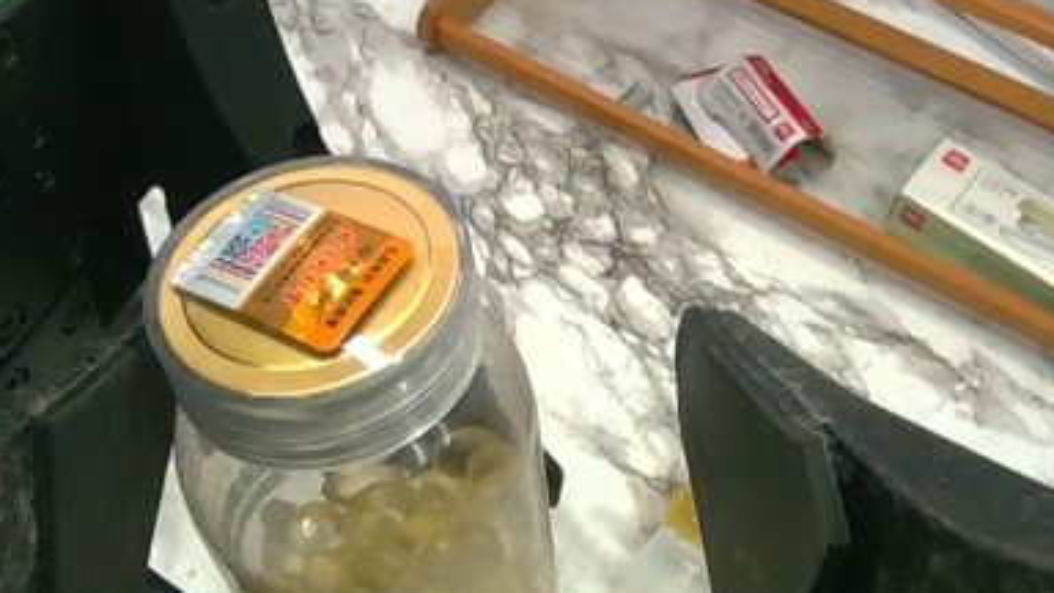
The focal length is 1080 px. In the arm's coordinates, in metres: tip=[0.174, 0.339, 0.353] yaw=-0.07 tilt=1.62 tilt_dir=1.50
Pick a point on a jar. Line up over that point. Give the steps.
Jar: at (366, 479)
Going straight down, the gripper lands at: (427, 329)
Gap right in the image ≈ -0.007 m
Gap up in the image ≈ -0.026 m
Image right, in the arm's axes = (cos(yaw), sin(yaw)) = (cos(-0.07), sin(-0.07)) = (0.998, -0.070)
Image up, in the arm's axes = (-sin(yaw), cos(yaw)) = (0.070, 0.998)
Move = gap right × image right + gap up × image up = -0.007 × (0.998, -0.070) + (-0.026) × (0.070, 0.998) = (-0.009, -0.025) m
Goal = tip + move = (0.174, 0.339) + (-0.009, -0.025) = (0.165, 0.314) m
Length of the move = √((-0.009)² + (-0.025)²) = 0.027 m
Lined up to begin with (within 0.02 m)? 0.027 ≥ 0.02, so no
